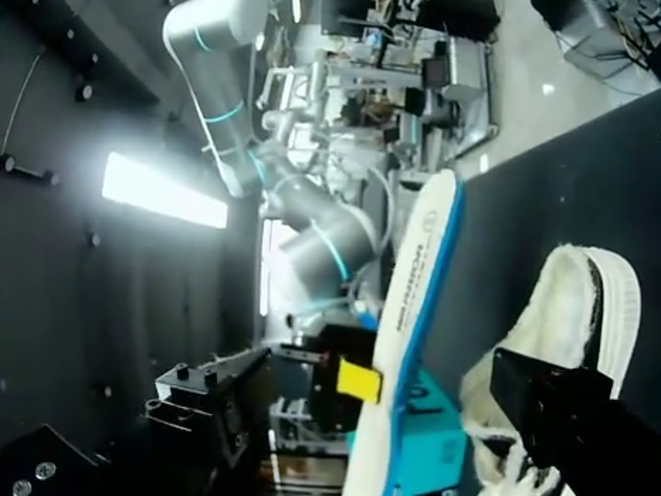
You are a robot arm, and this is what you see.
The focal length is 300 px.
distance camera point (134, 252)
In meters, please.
2.456 meters.
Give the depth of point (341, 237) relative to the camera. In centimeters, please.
44.1 centimeters.
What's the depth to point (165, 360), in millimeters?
3030 millimeters.
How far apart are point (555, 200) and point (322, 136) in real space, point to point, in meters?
1.931 meters.
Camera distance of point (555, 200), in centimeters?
22.5 centimeters.
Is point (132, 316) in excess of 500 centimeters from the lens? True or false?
False.
